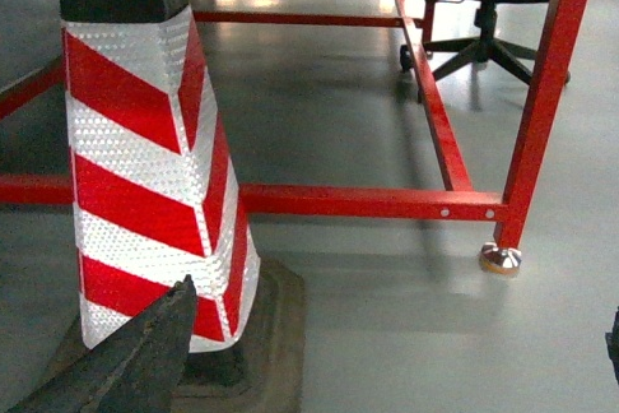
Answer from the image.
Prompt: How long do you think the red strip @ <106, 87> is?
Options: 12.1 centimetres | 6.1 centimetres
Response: 12.1 centimetres

